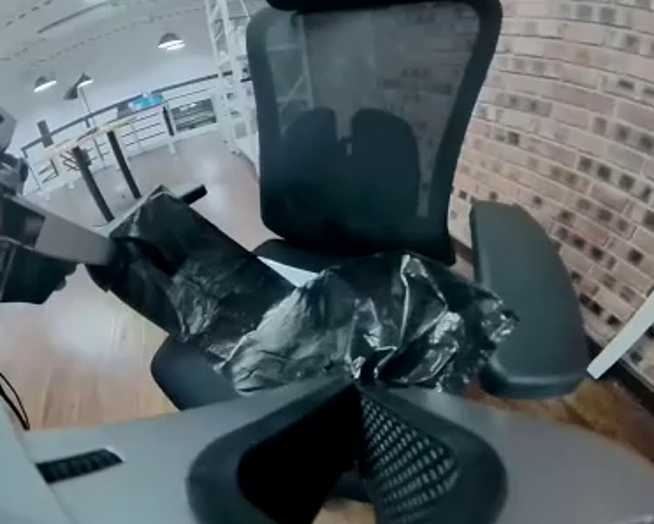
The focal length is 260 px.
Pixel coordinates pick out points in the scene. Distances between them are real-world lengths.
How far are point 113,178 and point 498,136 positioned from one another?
415.7 cm

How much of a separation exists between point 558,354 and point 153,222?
1.022 ft

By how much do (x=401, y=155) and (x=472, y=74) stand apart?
187mm

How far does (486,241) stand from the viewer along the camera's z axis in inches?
8.39

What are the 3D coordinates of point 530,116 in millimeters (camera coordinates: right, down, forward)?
(640, -460, 631)

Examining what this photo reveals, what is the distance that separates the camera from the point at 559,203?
656 mm

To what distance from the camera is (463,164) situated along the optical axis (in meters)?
0.972

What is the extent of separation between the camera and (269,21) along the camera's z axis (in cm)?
44.1

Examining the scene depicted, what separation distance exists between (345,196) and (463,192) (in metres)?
0.753

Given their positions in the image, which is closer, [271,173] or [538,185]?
[271,173]

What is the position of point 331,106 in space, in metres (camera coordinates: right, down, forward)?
(0.004, -0.302, 0.467)

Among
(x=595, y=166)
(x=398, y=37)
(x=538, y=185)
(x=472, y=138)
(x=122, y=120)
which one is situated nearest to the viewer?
(x=398, y=37)

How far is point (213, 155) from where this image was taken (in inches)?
125.66

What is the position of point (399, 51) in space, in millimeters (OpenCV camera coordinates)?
(120, -364, 370)

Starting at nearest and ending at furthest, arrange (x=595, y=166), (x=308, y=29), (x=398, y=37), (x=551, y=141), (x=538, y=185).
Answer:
(x=398, y=37) → (x=308, y=29) → (x=595, y=166) → (x=551, y=141) → (x=538, y=185)

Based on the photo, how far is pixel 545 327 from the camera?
5.47 inches

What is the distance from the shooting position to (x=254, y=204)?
2080mm

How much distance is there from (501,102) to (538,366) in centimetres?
95.9

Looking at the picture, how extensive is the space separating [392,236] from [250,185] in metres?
2.118

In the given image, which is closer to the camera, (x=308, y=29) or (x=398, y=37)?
(x=398, y=37)

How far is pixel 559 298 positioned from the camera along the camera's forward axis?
153 mm

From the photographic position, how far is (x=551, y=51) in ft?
1.539
